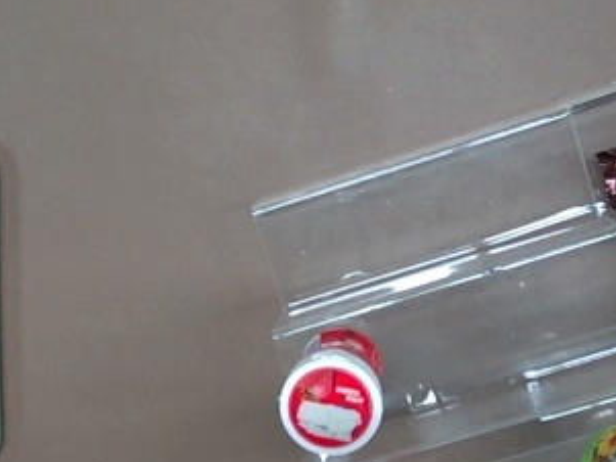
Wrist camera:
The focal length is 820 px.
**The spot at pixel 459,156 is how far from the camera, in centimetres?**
The spot at pixel 459,156 lies at roughly 56.8 centimetres from the camera.

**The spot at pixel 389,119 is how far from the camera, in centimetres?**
The spot at pixel 389,119 lies at roughly 57.5 centimetres from the camera.

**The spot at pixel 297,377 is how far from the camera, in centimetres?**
The spot at pixel 297,377 lies at roughly 41.8 centimetres from the camera.

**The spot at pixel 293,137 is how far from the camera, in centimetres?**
The spot at pixel 293,137 lies at roughly 58.6 centimetres from the camera.

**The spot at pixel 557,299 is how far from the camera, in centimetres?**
The spot at pixel 557,299 lies at roughly 57.2 centimetres from the camera.

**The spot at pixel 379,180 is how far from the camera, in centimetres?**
The spot at pixel 379,180 lies at roughly 57.7 centimetres from the camera.

